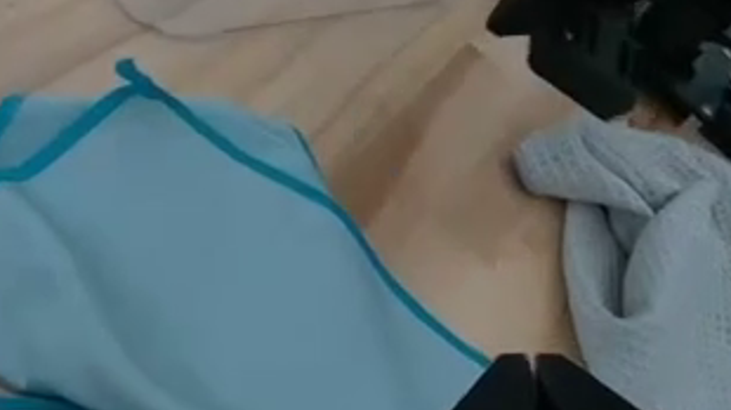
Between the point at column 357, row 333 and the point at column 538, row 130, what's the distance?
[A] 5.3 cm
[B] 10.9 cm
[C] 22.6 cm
[C]
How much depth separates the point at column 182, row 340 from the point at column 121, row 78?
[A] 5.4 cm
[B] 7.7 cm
[B]
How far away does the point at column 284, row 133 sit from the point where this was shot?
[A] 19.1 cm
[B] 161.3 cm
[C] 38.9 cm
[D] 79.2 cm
[C]
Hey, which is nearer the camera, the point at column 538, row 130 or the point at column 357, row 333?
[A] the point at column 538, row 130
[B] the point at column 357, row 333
[B]
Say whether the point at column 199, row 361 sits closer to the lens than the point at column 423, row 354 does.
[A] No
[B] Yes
[B]
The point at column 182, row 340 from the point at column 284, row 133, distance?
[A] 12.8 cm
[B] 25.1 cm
[A]
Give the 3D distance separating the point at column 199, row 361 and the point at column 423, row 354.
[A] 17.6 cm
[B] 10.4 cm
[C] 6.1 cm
[B]
